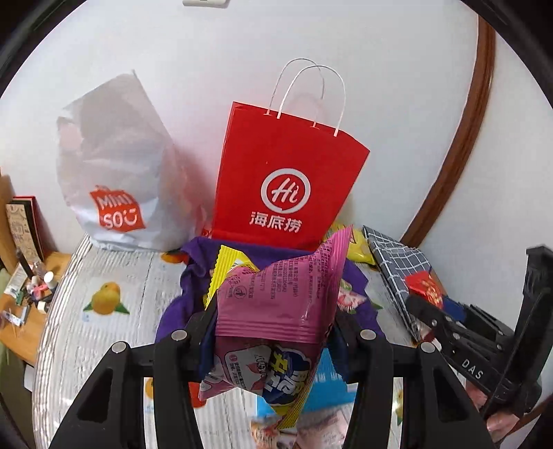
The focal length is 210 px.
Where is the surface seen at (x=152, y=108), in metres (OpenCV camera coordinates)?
(-0.170, -0.185, 0.221)

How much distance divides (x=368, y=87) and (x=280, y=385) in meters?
0.531

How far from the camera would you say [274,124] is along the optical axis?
26.8 cm

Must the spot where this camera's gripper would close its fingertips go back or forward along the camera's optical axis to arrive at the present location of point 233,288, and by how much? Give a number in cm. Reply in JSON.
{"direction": "back", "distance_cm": 4.2}

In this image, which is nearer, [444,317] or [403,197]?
[444,317]

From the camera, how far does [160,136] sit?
0.242 meters

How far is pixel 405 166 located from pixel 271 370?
0.629 metres

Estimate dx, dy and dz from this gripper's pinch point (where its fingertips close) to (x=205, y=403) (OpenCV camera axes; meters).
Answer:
(-0.085, 0.172, 0.068)

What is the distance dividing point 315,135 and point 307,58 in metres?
0.201

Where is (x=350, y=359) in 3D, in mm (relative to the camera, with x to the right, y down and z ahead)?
(30, 46, 68)

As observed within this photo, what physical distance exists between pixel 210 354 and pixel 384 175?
590mm

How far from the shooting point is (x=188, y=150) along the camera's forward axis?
37.7cm

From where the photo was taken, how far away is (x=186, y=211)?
0.345 metres

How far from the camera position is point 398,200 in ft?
1.902

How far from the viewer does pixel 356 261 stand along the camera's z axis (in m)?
0.509

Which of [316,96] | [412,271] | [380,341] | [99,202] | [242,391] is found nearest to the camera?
[380,341]

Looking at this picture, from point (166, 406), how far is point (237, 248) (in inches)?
14.01

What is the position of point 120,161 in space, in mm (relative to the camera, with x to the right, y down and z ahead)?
(-192, -99, 205)

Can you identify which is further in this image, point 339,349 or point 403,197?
point 403,197

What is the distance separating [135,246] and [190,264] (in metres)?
0.120

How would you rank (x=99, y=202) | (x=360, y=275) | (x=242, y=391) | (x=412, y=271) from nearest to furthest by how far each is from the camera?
(x=242, y=391)
(x=99, y=202)
(x=360, y=275)
(x=412, y=271)

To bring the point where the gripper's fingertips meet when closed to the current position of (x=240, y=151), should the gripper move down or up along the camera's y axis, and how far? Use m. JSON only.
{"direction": "up", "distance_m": 0.164}

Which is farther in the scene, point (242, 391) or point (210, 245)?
point (210, 245)

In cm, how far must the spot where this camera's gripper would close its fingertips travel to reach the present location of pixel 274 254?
28.5

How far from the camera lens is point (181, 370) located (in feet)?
0.198

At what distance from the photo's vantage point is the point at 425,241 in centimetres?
62.9

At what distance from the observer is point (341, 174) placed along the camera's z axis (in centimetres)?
33.2
